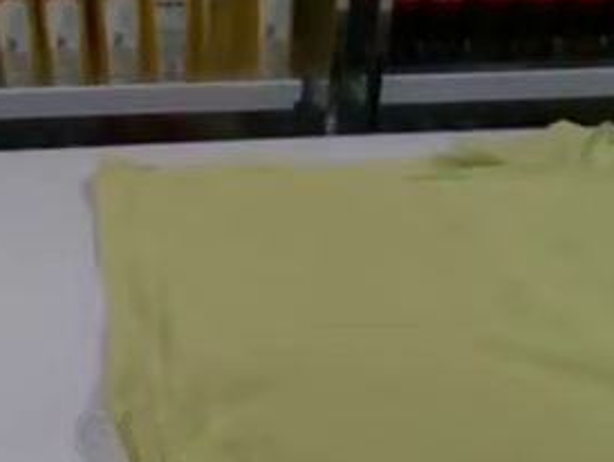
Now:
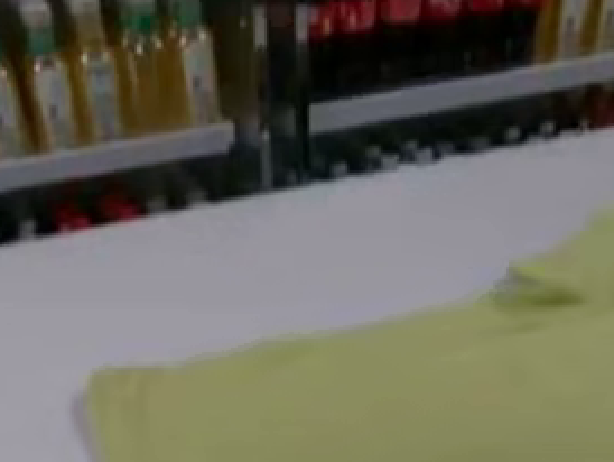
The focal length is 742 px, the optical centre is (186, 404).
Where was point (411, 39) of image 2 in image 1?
[500, 18]
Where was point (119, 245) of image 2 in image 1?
[165, 163]
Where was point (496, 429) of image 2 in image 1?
[543, 386]
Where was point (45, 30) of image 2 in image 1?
out of view
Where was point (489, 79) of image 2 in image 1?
[576, 73]
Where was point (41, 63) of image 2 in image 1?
out of view
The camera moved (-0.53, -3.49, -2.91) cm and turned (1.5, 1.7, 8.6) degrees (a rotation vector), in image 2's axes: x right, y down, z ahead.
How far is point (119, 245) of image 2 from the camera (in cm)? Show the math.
Same point in image 1: (165, 163)
Lens distortion: small
Without the rotation = (165, 163) rotated by (-1.5, -1.7, -8.6) degrees = (109, 191)
Parallax in y = 191 - 245 = -54 px
Pixels from centre = 191 - 404 = -213 px
Depth = (focal length * move down - pixels from centre * move ahead) / parallax = (742 * (-3.49) - (-213) * (-2.91)) / (-54) = (-2589.58 - 619.83) / (-54) = -3209.41 / (-54) = 59.4 cm
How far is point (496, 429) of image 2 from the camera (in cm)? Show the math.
Same point in image 1: (543, 386)
Lens distortion: small
Without the rotation = (543, 386) rotated by (-1.5, -1.7, -8.6) degrees = (511, 355)
Parallax in y = 355 - 429 = -74 px
Pixels from centre = 355 - 404 = -49 px
Depth = (focal length * move down - pixels from centre * move ahead) / parallax = (742 * (-3.49) - (-49) * (-2.91)) / (-74) = (-2589.58 - 142.59) / (-74) = -2732.17 / (-74) = 36.9 cm
